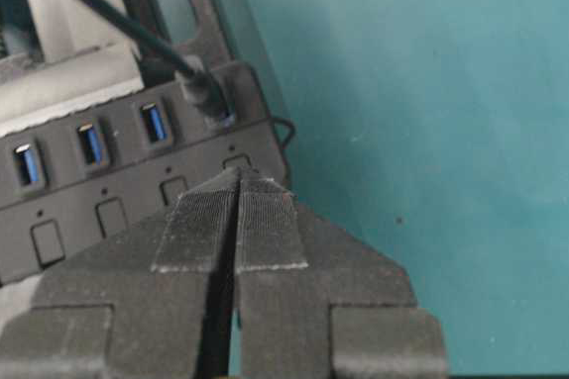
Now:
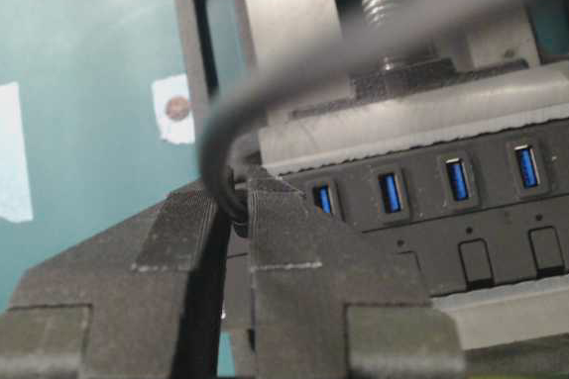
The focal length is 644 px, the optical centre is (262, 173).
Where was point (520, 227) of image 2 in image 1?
[88, 202]
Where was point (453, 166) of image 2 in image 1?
[24, 154]
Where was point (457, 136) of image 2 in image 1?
[28, 124]
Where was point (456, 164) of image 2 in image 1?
[26, 152]
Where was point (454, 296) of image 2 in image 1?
[28, 280]
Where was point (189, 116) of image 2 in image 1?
out of view
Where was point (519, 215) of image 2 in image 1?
[86, 191]
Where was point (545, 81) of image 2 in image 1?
[106, 63]
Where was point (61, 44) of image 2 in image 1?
out of view
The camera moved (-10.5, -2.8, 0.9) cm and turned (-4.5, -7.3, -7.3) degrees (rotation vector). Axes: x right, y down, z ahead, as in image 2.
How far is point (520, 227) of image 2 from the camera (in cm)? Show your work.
Match in image 1: (88, 202)
Lens distortion: small
Without the rotation = (88, 202) rotated by (4.5, 7.3, 7.3) degrees = (174, 135)
Disparity in x = 174 - 520 = -346 px
Pixels from centre = 174 - 262 = -88 px
Depth = (focal length · move right - pixels from centre · move ahead) / disparity = (644 · (-10.5) - (-88) · 0.9) / (-346) = (-6762 - (-79.2)) / (-346) = -6682.8 / (-346) = 19.3 cm
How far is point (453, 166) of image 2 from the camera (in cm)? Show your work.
Match in image 1: (24, 154)
Lens distortion: small
Without the rotation = (24, 154) rotated by (4.5, 7.3, 7.3) degrees = (119, 81)
Disparity in x = 119 - 453 = -334 px
Pixels from centre = 119 - 262 = -143 px
Depth = (focal length · move right - pixels from centre · move ahead) / disparity = (644 · (-10.5) - (-143) · 0.9) / (-334) = (-6762 - (-128.7)) / (-334) = -6633.3 / (-334) = 19.9 cm
